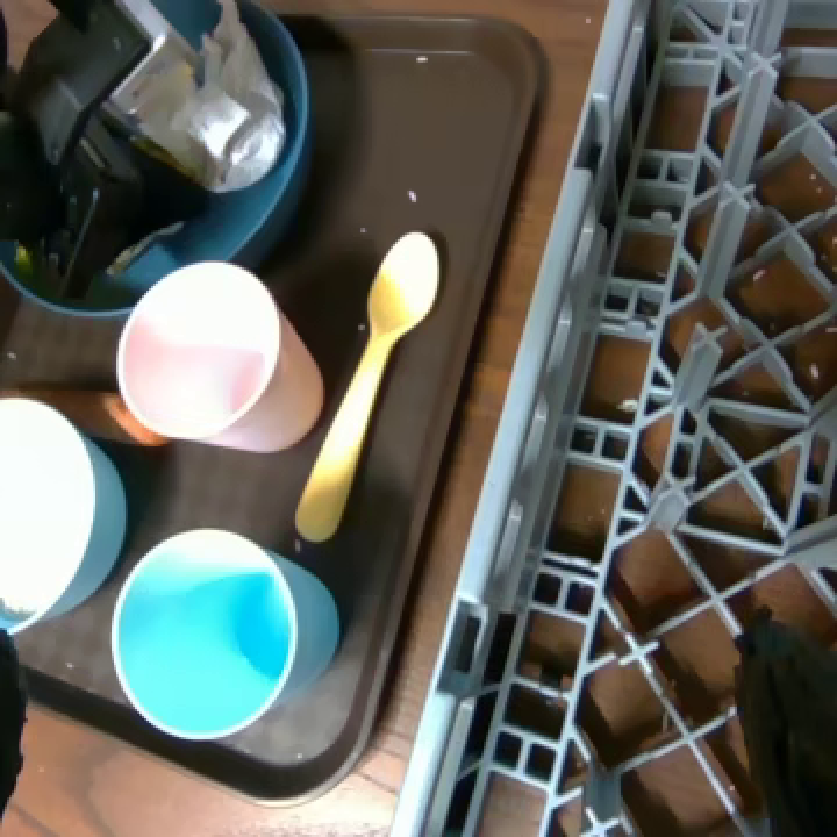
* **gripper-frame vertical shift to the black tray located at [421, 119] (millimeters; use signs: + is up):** 47
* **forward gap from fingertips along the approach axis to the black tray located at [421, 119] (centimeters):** 36.9
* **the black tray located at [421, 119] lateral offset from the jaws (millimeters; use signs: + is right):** 29
